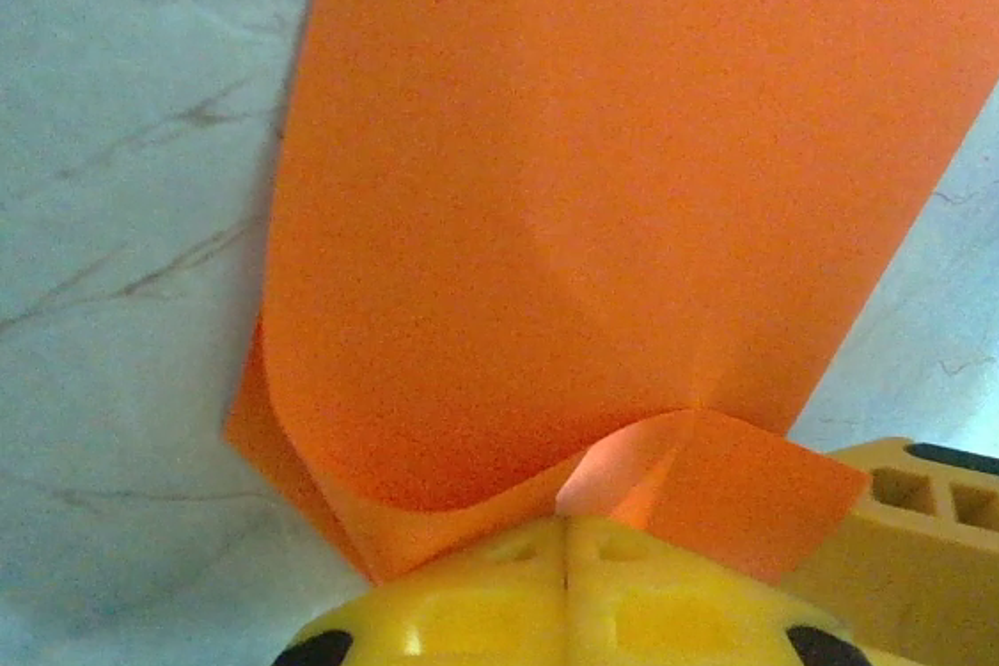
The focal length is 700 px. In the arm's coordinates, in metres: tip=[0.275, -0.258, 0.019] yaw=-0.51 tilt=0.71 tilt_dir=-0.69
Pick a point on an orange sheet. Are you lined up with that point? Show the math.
Orange sheet: at (629, 119)
Spot straight below the gripper: (550, 540)
Error right in the image ≈ 0.009 m
Error up in the image ≈ 0.057 m
Image right, in the arm's axes = (cos(yaw), sin(yaw)) = (cos(-0.51), sin(-0.51)) = (0.873, -0.488)
Image up, in the arm's axes = (-sin(yaw), cos(yaw)) = (0.488, 0.873)
Move = error right × image right + error up × image up = 0.009 × (0.873, -0.488) + 0.057 × (0.488, 0.873) = (0.036, 0.045) m
Target = tip + move = (0.275, -0.258) + (0.036, 0.045) = (0.311, -0.213) m
Length of the move = √(0.036² + 0.045²) = 0.058 m
Lined up (within 0.02 m)? 0.058 ≥ 0.02, so no
